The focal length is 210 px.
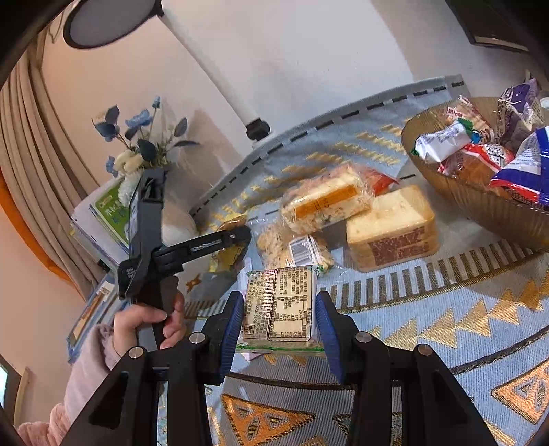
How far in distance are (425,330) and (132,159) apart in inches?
19.95

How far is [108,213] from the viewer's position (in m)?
0.408

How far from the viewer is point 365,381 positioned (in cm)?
5.2

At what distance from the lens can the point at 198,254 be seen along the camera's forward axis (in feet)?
0.629

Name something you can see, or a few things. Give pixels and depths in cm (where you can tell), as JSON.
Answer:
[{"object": "white lamp post", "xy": [237, 100], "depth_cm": 25.1}, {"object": "clear-wrapped cracker packet", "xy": [280, 309]}, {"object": "brown basket", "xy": [480, 202]}, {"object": "wrapped sandwich cake", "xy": [326, 202], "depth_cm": 16.5}, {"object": "bread block", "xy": [391, 230], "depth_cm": 13.8}, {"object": "clear biscuit bag", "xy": [295, 247]}]

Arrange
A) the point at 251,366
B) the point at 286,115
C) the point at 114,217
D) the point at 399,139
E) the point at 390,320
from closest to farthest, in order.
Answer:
the point at 390,320 → the point at 251,366 → the point at 399,139 → the point at 286,115 → the point at 114,217

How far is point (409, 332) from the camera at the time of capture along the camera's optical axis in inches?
4.27

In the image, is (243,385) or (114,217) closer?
(243,385)

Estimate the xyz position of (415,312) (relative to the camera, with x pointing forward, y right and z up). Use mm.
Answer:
(116, 96, -47)

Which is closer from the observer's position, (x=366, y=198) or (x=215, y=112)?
(x=366, y=198)

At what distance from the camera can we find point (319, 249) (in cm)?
18.7

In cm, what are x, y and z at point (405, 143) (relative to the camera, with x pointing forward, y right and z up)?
(14.7, 11.6, 8.9)

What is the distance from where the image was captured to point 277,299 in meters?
0.119

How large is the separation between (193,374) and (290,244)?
0.154 m

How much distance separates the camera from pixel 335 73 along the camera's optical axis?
248 millimetres

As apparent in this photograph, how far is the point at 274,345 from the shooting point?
0.104 meters

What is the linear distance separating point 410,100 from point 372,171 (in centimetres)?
13.7

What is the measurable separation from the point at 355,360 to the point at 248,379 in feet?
0.378
